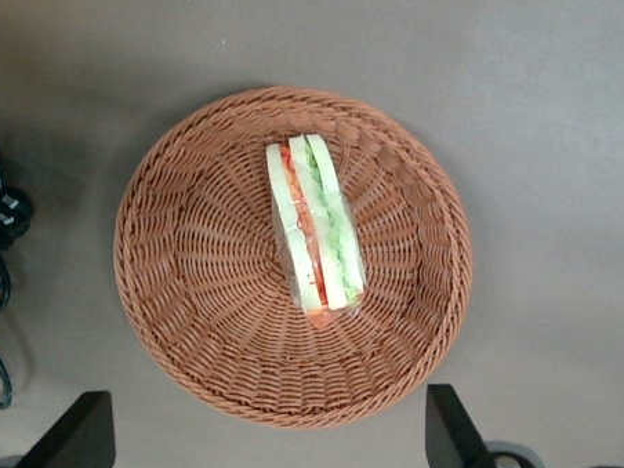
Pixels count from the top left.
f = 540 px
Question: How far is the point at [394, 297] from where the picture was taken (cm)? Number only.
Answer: 47.9

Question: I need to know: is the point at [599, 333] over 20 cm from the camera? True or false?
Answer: True

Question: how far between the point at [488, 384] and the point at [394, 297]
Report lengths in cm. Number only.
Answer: 13.4

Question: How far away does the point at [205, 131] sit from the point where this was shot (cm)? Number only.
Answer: 42.0

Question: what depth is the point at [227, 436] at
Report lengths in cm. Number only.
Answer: 55.5

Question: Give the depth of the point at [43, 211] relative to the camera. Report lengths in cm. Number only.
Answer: 50.3

